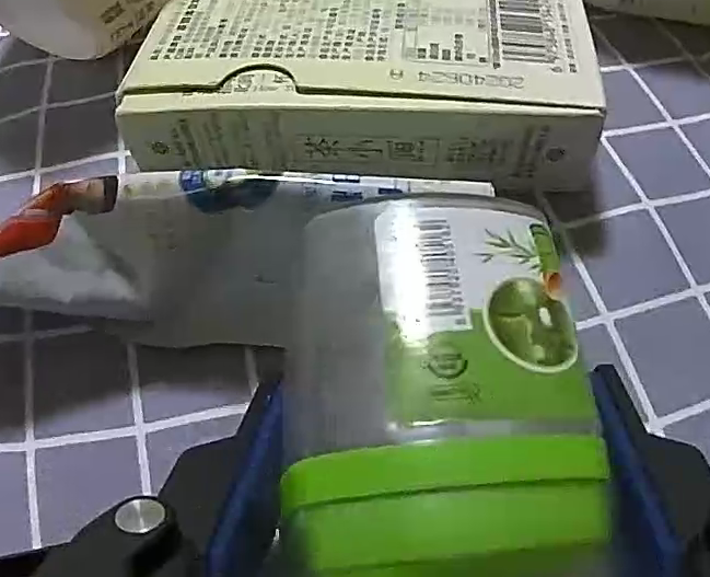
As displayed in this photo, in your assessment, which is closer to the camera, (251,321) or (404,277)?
(404,277)

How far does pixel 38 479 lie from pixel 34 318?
4.1 centimetres

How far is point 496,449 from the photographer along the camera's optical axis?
0.267 feet

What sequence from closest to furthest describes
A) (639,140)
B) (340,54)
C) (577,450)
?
(577,450) < (340,54) < (639,140)

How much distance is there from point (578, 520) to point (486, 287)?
3.5cm

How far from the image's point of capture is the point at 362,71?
0.152 metres

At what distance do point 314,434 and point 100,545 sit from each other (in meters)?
0.032

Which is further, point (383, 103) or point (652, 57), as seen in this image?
point (652, 57)

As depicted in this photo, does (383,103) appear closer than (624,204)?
Yes

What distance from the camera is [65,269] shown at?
0.433ft

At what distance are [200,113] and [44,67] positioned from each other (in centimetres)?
10.0

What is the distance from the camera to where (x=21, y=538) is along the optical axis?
0.409ft

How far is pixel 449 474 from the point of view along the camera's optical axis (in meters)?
0.079

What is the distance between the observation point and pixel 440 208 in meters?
0.102

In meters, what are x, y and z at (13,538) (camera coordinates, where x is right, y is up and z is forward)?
(-0.074, -0.054, 0.125)

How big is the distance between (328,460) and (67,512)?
0.253 ft

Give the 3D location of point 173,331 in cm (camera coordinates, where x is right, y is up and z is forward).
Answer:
(-4.0, -1.0, 14.6)

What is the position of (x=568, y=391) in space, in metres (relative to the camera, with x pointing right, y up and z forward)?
(0.029, -0.015, 0.089)

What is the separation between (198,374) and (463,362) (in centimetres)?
7.6

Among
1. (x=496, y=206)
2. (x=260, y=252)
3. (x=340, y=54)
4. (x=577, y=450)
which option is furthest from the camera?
(x=340, y=54)

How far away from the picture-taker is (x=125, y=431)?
139 millimetres

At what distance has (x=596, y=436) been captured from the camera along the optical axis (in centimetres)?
8.8

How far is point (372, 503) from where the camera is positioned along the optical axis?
0.079 metres
